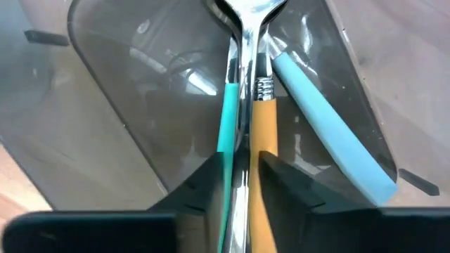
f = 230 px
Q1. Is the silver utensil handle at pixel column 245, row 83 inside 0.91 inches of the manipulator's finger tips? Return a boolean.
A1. False

